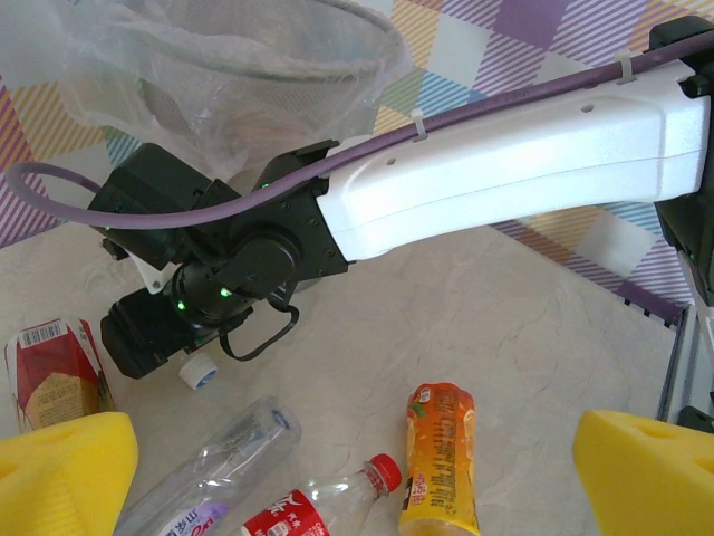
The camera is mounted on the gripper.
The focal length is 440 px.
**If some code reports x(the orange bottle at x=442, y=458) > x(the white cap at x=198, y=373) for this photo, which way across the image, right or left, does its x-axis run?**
Right.

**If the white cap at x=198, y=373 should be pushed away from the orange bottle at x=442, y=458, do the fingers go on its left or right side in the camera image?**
Right.

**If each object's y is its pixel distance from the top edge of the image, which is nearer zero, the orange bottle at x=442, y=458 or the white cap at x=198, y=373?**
The white cap.

